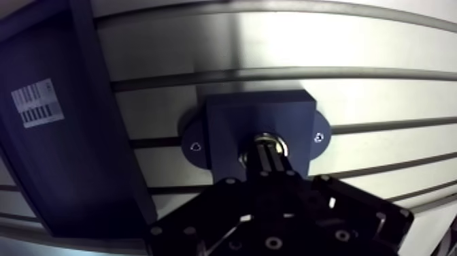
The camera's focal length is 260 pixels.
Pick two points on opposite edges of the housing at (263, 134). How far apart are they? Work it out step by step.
Actual size: about 11.7 cm
Opposite edges: (181, 140), (330, 130)
Size in pixels = sqrt((330 - 181)^2 + (140 - 130)^2) = 149 px
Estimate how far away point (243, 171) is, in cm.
19.0
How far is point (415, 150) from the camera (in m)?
0.22
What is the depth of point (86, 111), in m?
0.18
